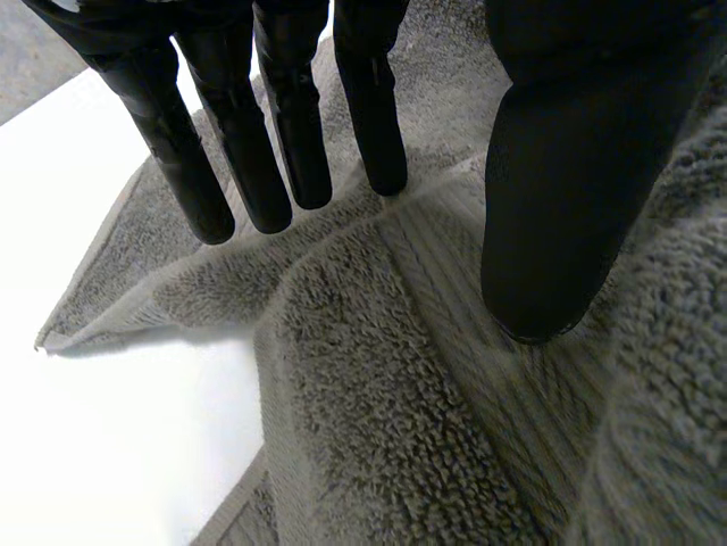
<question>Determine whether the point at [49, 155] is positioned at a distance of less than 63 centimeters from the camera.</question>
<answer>Yes.</answer>
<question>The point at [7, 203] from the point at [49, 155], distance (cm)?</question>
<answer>6.8 centimeters.</answer>
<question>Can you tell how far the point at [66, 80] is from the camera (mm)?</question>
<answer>571 millimeters.</answer>
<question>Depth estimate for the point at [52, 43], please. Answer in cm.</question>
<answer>55.0 centimeters.</answer>
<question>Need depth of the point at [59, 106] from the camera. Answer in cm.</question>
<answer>51.1 centimeters.</answer>
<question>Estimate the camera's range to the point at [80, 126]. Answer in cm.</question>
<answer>43.7 centimeters.</answer>
